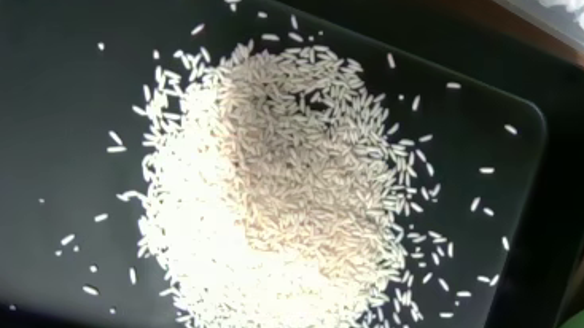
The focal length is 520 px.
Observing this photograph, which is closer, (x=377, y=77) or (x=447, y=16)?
(x=447, y=16)

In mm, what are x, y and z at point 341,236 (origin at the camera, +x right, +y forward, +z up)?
(23, 232, -33)

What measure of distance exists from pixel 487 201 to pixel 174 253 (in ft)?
0.474

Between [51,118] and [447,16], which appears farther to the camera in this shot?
[51,118]

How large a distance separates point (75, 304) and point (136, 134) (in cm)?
7.6

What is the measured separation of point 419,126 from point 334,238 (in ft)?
0.211

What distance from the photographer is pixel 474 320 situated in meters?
0.235

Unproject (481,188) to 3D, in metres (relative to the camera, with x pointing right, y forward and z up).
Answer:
(0.090, 0.236, -0.012)

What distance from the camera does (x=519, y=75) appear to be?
0.731ft

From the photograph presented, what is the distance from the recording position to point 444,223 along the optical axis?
0.235 m

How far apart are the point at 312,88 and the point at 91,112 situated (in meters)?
0.093

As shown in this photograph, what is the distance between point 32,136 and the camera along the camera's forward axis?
231 millimetres

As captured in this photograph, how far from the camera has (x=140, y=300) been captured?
0.231 m

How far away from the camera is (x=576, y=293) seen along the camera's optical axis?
0.237 m

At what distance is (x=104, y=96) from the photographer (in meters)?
0.232

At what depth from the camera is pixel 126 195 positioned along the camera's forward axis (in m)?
0.231

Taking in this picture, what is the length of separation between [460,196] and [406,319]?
0.207 feet

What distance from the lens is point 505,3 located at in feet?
0.762

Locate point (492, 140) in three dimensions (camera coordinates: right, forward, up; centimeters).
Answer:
(9.6, 23.6, 1.1)

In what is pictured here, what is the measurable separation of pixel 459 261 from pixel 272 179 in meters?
0.095
